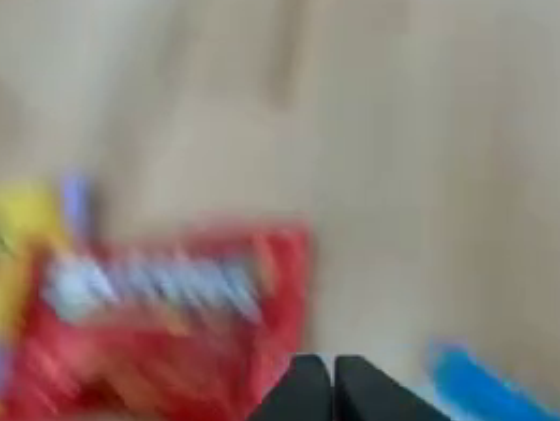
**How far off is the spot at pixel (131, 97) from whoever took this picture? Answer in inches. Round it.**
10 inches.

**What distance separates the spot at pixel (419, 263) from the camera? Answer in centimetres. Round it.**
19 centimetres.

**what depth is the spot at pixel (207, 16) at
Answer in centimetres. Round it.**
26 centimetres.

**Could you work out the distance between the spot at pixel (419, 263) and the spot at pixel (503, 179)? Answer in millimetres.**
35 millimetres.

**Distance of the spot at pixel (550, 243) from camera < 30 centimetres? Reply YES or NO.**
YES.

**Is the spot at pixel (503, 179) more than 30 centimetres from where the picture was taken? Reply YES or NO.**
NO.

